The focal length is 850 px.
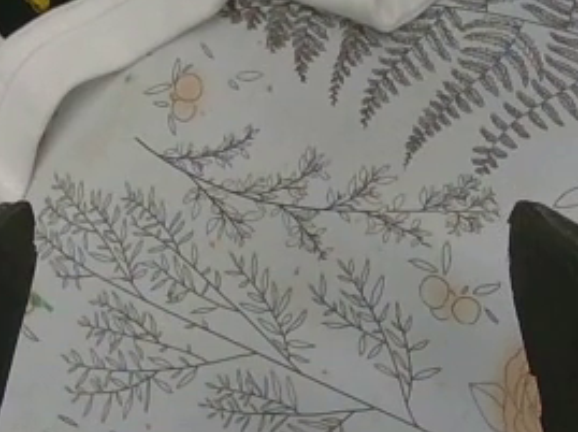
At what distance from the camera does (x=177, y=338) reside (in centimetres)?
27.9

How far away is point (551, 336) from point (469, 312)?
5.00 inches

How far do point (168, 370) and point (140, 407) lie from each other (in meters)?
0.015

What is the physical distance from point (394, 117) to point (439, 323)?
6.4cm

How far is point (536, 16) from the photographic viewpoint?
0.255m

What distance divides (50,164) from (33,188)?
1.0 centimetres

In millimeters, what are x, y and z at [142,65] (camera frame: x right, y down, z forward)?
(-51, -52, 289)

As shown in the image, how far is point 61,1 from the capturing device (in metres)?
0.293

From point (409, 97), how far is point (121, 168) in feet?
0.330

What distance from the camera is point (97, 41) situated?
293mm

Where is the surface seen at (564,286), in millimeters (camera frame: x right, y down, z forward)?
(39, 10, 123)

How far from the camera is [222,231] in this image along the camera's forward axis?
277 mm

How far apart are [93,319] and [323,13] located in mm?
127

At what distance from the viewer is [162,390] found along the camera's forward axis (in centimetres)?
27.9

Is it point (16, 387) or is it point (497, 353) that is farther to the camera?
point (16, 387)

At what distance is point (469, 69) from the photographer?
259mm

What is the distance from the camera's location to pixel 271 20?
27.7 cm

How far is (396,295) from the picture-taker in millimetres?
261

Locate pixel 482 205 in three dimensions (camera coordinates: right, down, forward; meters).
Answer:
(0.058, -0.004, 0.256)
